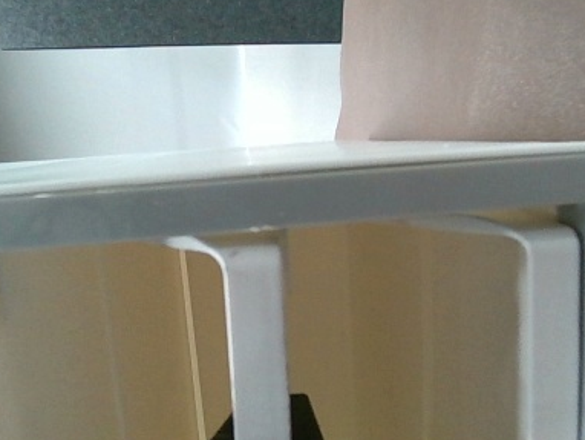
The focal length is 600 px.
Tell me the distance between the camera and point column 526, row 126.
197 millimeters

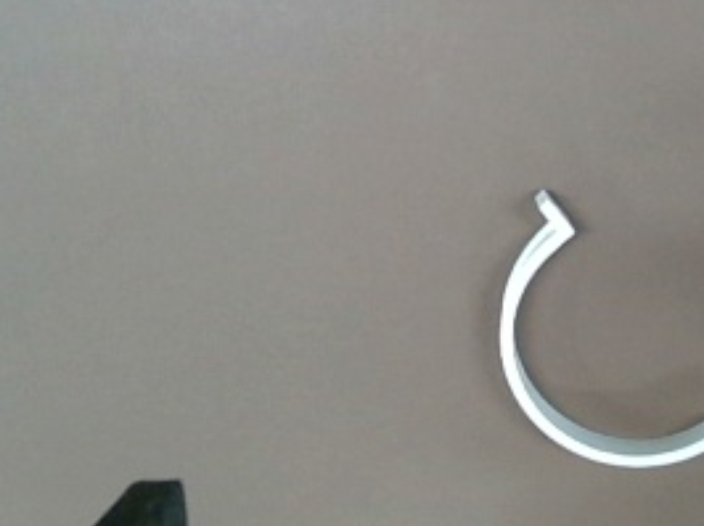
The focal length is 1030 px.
Tell me the distance between the camera and point column 67, row 85.
627 millimeters

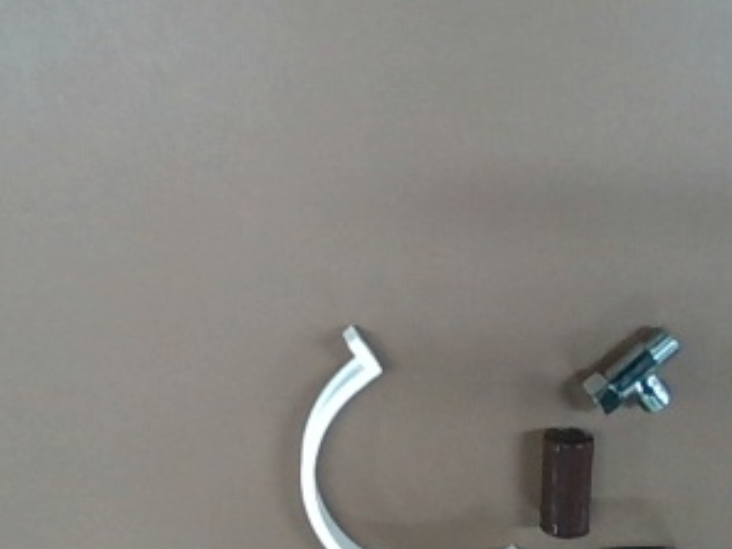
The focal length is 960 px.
Tell me the distance between the camera and point column 627, row 547.
598 millimeters

